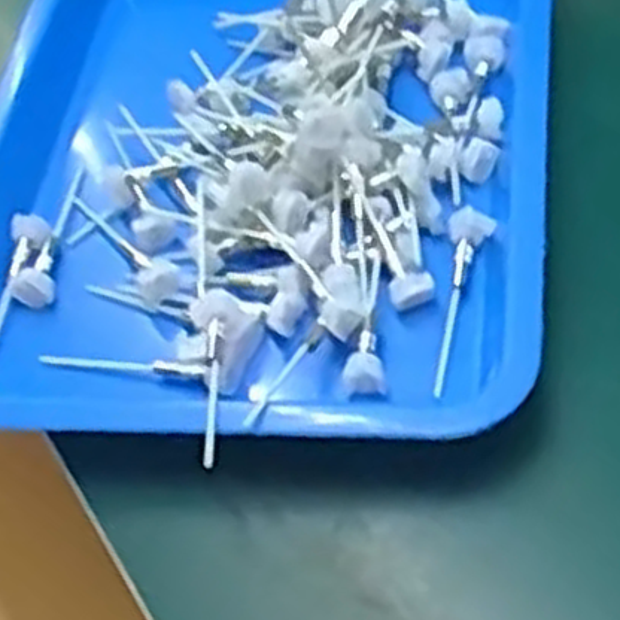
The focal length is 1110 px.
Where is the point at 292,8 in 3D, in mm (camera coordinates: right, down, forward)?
(-8, -148, 562)

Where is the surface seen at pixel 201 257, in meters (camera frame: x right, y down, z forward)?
(-0.047, -0.022, 0.487)

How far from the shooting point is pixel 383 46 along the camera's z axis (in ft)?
1.74

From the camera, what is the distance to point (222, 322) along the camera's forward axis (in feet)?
1.48

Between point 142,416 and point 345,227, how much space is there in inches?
4.67

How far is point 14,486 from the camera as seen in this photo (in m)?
1.42

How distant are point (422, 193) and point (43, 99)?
210 mm

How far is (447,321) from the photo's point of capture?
45.7cm

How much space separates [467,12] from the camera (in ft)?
1.80

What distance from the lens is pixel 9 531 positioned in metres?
1.43

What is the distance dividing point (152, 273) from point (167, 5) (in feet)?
0.73

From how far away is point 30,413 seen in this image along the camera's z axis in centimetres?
44.4

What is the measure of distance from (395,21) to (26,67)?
0.606 ft

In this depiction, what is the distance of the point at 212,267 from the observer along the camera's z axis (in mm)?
488

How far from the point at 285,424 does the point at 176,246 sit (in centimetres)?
13.8

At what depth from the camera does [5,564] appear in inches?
56.07

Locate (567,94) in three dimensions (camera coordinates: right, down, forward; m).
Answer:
(0.136, -0.113, 0.591)

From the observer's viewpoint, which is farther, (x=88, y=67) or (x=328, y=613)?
(x=88, y=67)
